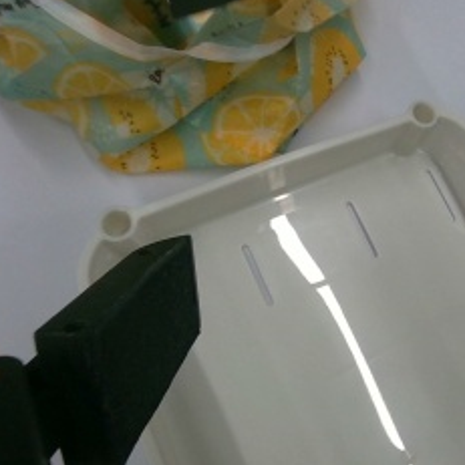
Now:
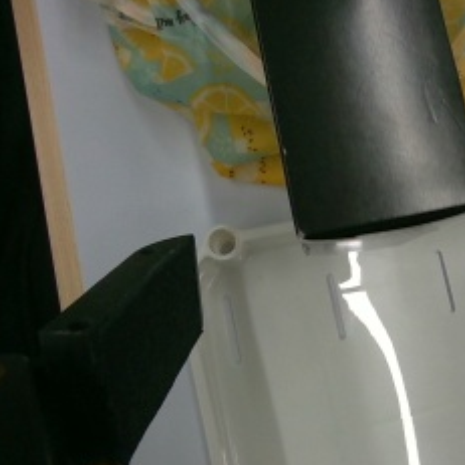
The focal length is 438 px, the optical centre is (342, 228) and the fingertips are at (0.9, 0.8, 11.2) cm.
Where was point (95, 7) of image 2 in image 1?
out of view
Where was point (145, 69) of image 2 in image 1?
[7, 74]
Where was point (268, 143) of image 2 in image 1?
[150, 122]
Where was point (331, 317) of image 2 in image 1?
[252, 284]
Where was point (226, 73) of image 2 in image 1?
[81, 50]
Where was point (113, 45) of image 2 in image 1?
out of view
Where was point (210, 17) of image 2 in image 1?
out of view
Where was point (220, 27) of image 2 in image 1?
[66, 6]
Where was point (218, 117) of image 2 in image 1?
[92, 106]
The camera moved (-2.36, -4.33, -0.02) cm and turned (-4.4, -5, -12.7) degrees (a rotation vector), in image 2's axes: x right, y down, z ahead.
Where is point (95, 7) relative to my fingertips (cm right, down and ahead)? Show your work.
Match in image 1: out of view, so can't triangulate
Depth ≈ 24.1 cm
Right of the camera ≈ -13.7 cm
Down from the camera ≈ -12.3 cm
From the fingertips = (right, down, depth) − fingertips = (-13.7, -12.3, 24.1) − (0.9, 0.8, 11.2) = (-14.6, -13.1, 12.9) cm
Is that point where the fingertips would close? no
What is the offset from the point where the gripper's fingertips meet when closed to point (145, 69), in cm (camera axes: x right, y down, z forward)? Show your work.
Match in image 1: (7, 74)
Lens distortion: small
With the camera's turn undone = (7, 74) rotated by (4.4, 5, 12.7) degrees = (97, -20)
Shift in y = -20 − 69 = -89 px
Pixels from centre = -20 − 228 = -248 px
Depth = (focal length × move down − pixels from centre × move ahead) ÷ shift = (438 × (-4.33) − (-248) × (-0.02)) ÷ (-89) = (-1896.54 − 4.96) ÷ (-89) = -1901.5 ÷ (-89) = 21.4 cm
Right of the camera = (x − centre x) × depth ÷ focal length = (145 − 342) × 21.4 ÷ 438 = -9.6 cm
Down from the camera = (y − centre y) × depth ÷ focal length = (69 − 228) × 21.4 ÷ 438 = -7.8 cm
From the fingertips = (right, down, depth) − fingertips = (-9.6, -7.8, 21.4) − (0.9, 0.8, 11.2) = (-10.5, -8.6, 10.2) cm
Is that point where the fingertips would close? no
